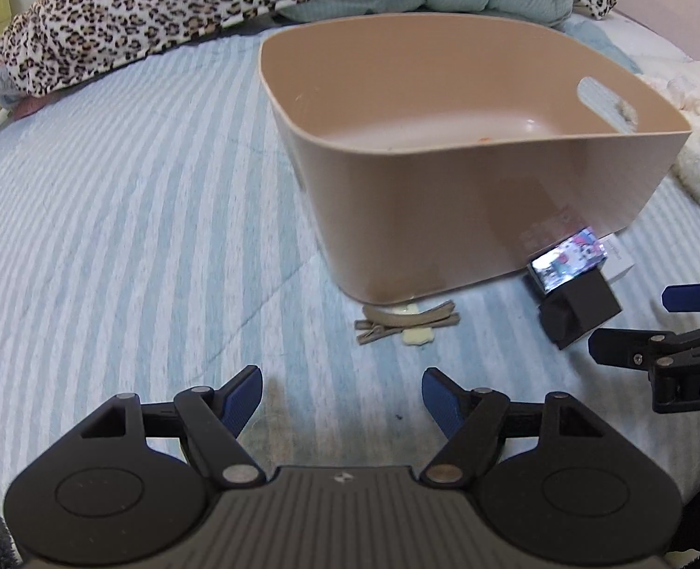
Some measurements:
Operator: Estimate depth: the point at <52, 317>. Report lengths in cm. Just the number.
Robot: 19
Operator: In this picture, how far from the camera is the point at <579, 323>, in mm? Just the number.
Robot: 158
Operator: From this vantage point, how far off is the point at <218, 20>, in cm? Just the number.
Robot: 45
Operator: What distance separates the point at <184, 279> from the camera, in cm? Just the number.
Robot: 21
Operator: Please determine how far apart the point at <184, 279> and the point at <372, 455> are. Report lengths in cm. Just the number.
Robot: 16
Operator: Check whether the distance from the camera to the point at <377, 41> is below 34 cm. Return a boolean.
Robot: True
